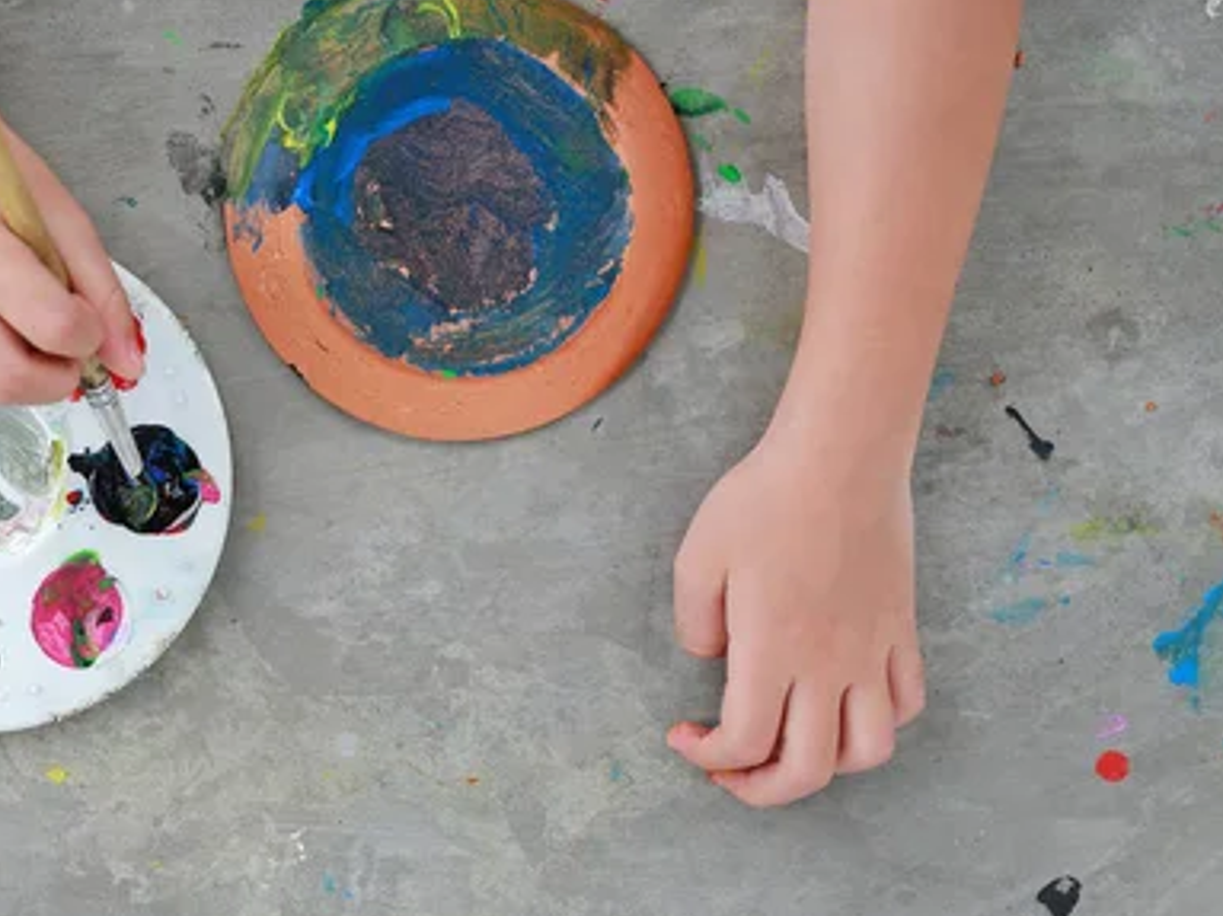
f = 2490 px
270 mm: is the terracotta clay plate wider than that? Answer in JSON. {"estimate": false}
